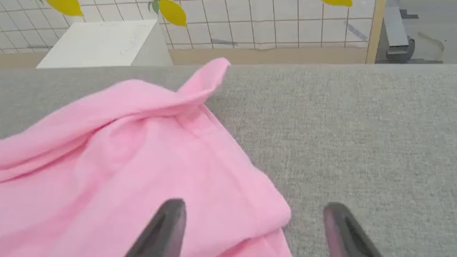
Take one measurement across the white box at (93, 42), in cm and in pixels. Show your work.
Physical size ≈ 24.6 cm
Endpoints: (55, 44), (165, 41)
Size in the image = sqrt((165 - 55)^2 + (44 - 41)^2) = 110 px
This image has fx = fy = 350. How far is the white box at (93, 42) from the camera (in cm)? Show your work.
Distance from the camera = focal length * physical size / size in the image = 350 * 24.6 / 110 = 78.3 cm
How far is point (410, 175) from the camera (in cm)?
18.3
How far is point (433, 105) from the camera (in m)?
0.22
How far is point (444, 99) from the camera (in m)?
0.22
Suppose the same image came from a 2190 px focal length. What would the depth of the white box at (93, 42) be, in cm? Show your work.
Distance from the camera = focal length * physical size / size in the image = 2190 * 24.6 / 110 = 489.8 cm
